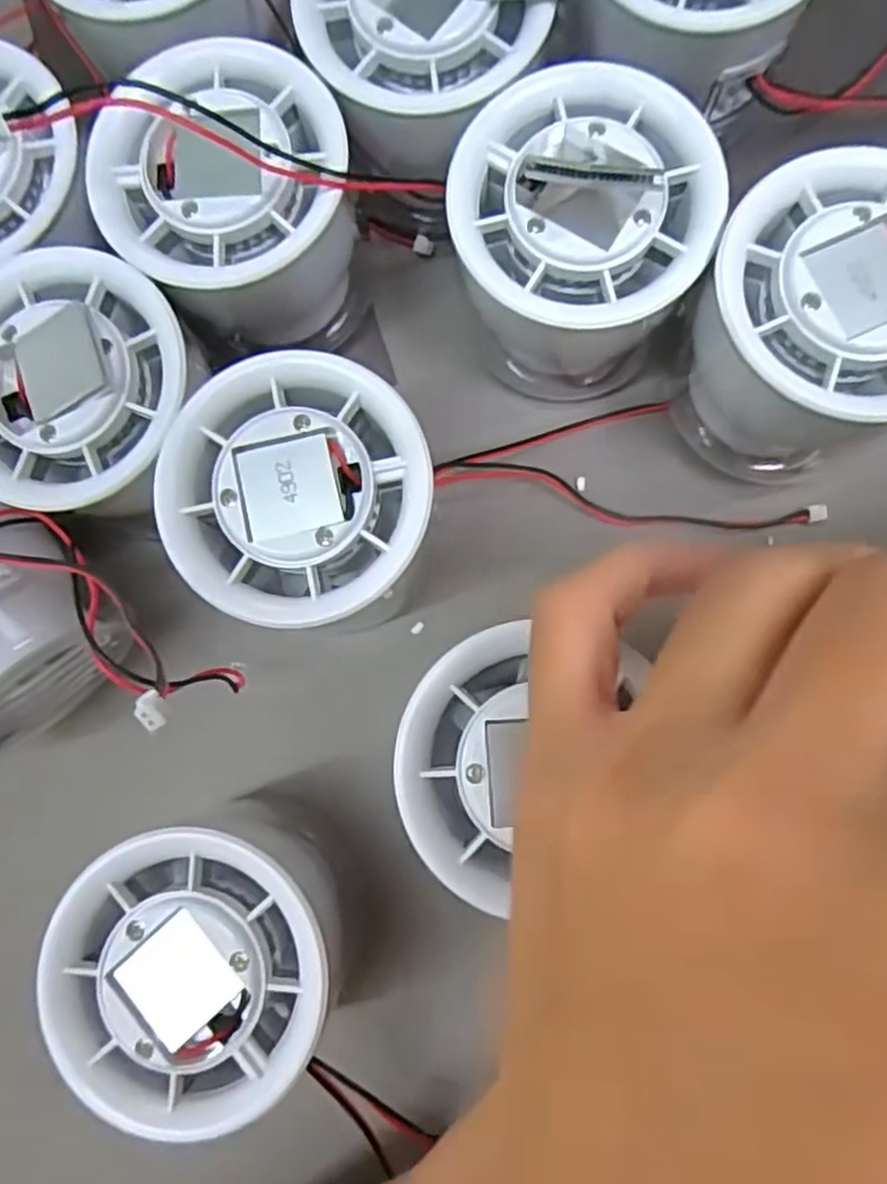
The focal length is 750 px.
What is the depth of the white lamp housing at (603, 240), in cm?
18.2
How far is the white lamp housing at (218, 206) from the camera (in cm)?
18.6
